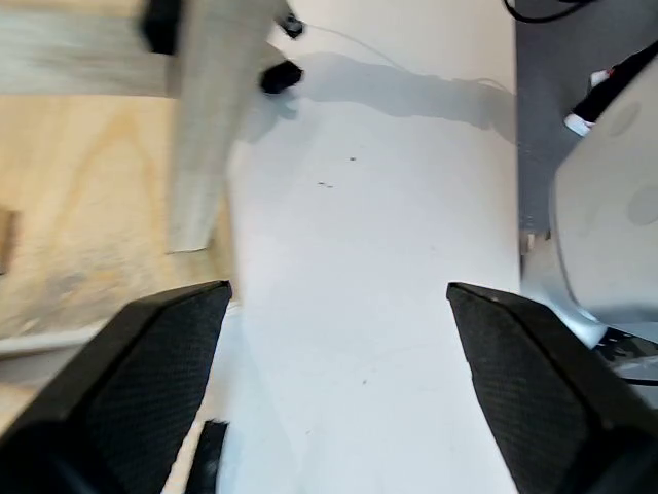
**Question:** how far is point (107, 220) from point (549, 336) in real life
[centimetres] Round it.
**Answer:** about 22 cm

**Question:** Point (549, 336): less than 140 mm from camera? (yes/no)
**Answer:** yes

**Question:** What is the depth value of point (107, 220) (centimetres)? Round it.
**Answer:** about 18 cm

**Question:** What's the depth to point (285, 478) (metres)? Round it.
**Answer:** about 0.15 m

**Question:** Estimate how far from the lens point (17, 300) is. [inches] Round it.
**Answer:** about 6 in

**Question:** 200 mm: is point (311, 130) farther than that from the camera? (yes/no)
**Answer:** yes

